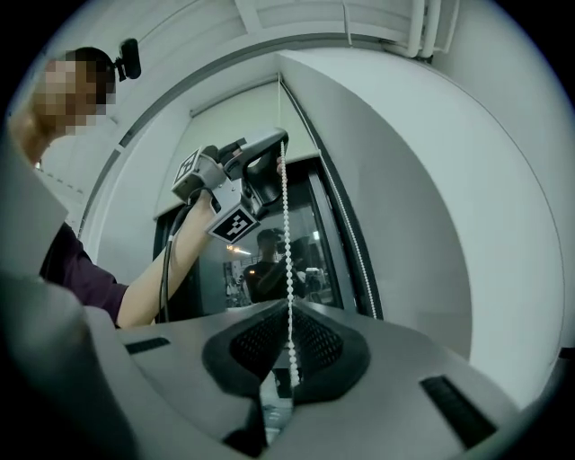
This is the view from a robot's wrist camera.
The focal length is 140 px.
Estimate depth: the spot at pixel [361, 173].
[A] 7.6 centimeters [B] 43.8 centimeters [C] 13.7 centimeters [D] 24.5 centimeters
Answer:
D
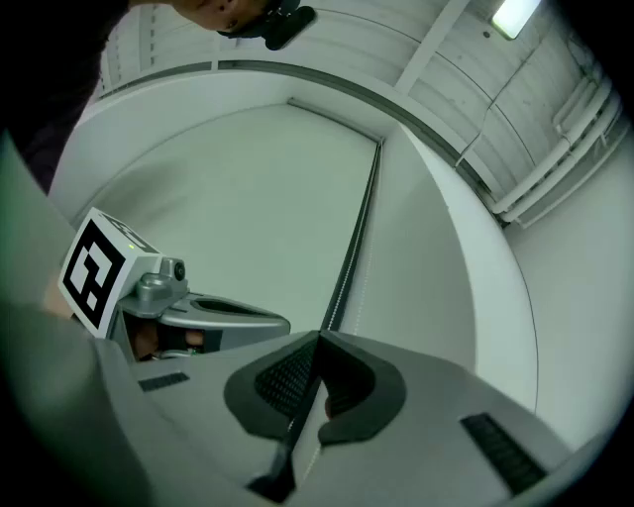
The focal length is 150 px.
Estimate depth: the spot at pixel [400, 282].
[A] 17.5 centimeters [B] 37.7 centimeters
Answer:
A
